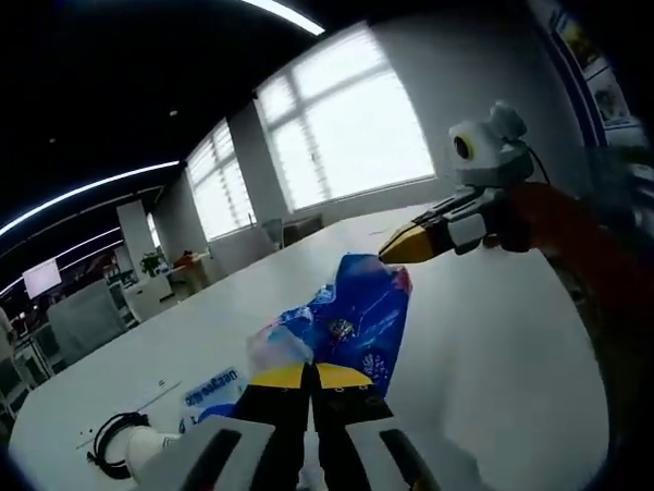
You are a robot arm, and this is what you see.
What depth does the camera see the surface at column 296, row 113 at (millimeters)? about 2342 mm
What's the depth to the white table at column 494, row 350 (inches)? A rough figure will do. about 8 in
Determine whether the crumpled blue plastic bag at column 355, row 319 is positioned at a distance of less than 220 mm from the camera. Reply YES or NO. YES
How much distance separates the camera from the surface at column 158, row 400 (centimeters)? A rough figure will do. about 24 cm
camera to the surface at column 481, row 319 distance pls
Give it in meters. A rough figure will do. about 0.26 m
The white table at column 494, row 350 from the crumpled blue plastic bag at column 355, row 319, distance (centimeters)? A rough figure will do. about 20 cm
